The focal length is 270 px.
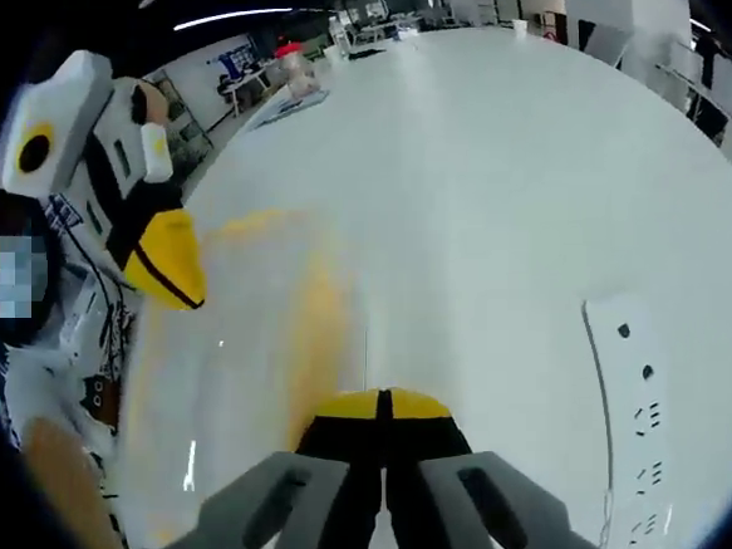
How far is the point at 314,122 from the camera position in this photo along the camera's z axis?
42.4cm

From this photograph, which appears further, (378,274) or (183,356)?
(183,356)

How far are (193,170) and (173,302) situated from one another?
15.789 ft

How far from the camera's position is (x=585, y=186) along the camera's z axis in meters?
0.169

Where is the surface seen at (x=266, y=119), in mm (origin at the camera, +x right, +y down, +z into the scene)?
(-249, -377, 540)

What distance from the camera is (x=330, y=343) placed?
0.172m

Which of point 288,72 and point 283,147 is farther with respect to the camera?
point 288,72

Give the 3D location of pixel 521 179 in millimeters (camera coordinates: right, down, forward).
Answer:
(138, -86, 197)

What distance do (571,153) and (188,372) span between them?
1.455 ft

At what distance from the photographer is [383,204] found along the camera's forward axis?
0.759 ft

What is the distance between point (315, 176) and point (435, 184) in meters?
0.147

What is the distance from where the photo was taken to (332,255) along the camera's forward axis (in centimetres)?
21.6

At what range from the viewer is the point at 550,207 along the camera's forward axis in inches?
6.72

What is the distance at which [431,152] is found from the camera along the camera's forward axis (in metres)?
0.255

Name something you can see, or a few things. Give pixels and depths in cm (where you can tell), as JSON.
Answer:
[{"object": "white power strip", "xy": [639, 421]}, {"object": "red-lidded container", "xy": [294, 68], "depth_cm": 47.6}, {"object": "lid", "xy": [236, 346], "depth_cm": 19.8}, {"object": "yellow latch strip", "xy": [312, 333], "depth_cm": 18.2}, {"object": "table", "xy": [505, 182], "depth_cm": 20.0}]

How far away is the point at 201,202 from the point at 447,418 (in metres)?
0.501

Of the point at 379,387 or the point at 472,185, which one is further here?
the point at 472,185

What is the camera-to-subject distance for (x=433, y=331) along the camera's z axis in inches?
6.07
